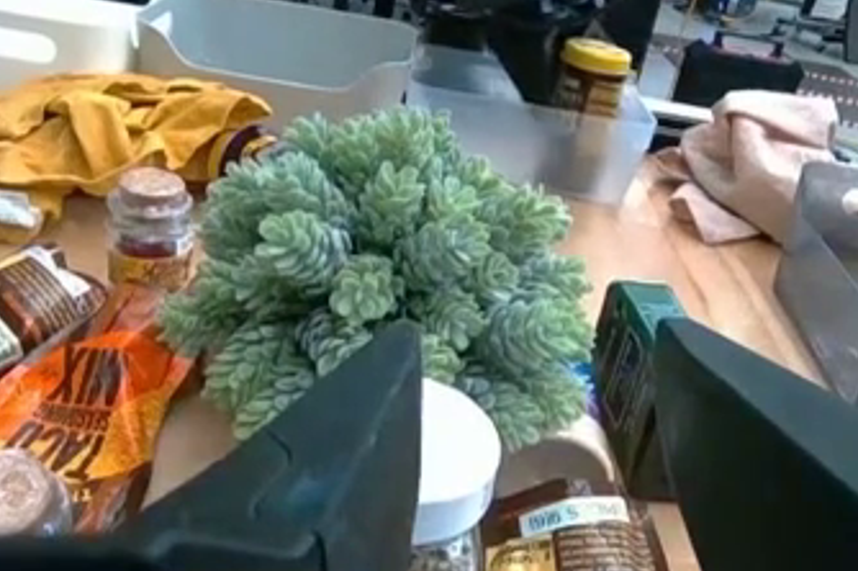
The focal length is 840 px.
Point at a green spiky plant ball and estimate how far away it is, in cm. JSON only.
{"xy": [368, 227], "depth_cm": 26.0}
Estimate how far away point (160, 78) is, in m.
0.57
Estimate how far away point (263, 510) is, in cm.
6.2
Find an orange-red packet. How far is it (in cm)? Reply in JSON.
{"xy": [73, 407], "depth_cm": 31.9}
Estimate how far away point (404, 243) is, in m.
0.26
